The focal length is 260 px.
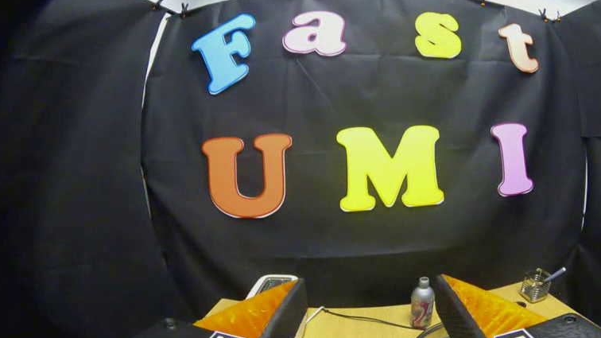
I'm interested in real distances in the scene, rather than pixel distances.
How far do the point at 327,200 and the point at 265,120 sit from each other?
32.3 cm

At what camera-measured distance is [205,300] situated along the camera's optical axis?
2.660 feet

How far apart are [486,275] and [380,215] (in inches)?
19.97

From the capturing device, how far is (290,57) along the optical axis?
0.733 m

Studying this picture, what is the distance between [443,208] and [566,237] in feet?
1.824

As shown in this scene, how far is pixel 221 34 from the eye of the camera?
0.757 metres

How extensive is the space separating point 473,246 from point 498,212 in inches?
6.26

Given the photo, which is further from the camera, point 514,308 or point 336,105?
point 336,105

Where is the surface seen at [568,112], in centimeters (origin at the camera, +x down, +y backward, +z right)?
(-25.7, -50.9, 93.6)

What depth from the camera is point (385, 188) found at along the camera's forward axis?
705mm

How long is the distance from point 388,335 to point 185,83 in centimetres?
105.7

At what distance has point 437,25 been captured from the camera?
0.659 meters

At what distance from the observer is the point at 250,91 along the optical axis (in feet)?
2.465

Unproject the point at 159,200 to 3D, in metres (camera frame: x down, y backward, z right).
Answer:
(0.115, -0.800, -0.513)

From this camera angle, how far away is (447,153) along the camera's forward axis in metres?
0.675

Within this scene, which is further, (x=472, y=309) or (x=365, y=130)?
(x=365, y=130)

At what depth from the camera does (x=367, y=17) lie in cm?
69.6

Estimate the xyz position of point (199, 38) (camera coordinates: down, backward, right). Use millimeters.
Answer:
(-522, -768, -408)

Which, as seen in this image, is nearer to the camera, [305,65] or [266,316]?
[266,316]

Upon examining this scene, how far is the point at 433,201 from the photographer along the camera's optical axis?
2.256 feet

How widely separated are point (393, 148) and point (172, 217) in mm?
775
